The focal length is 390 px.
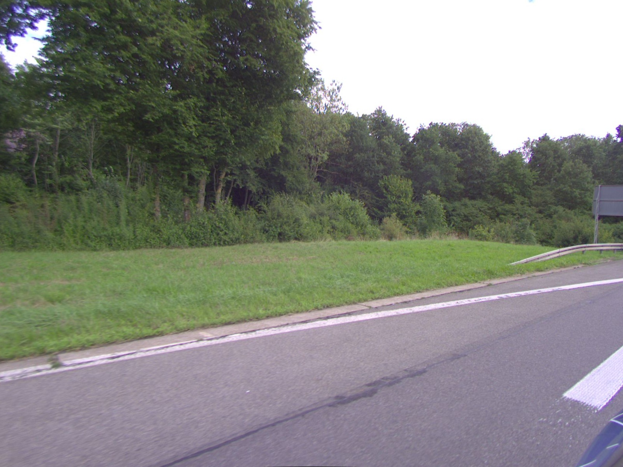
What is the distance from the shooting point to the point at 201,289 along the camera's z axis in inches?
299

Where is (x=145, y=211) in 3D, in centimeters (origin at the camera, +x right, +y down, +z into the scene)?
(-756, -98, 1761)

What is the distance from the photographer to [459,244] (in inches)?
853

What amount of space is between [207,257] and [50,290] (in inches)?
217

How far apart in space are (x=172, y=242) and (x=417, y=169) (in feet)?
183

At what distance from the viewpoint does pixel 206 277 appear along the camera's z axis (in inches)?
356

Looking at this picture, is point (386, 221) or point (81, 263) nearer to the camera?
point (81, 263)

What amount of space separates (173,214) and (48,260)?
689 cm

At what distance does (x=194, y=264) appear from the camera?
36.3 ft

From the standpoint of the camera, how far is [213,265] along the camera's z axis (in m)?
11.2

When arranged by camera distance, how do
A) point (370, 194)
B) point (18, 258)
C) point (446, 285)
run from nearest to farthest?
point (446, 285)
point (18, 258)
point (370, 194)

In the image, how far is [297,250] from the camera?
14.9 m

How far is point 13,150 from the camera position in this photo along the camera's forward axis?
30.9 meters

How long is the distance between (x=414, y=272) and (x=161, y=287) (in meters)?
6.42

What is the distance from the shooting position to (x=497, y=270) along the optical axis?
12074mm

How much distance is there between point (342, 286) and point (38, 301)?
5.49 metres

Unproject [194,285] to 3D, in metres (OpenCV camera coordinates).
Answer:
(-2.34, 1.01, 7.76)

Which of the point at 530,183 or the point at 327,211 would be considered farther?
the point at 530,183

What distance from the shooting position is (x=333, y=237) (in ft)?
66.2

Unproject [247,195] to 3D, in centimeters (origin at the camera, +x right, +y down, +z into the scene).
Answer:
(-747, -419, 4497)

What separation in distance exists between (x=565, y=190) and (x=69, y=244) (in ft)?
192

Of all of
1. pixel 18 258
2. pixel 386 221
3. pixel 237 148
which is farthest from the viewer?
pixel 386 221
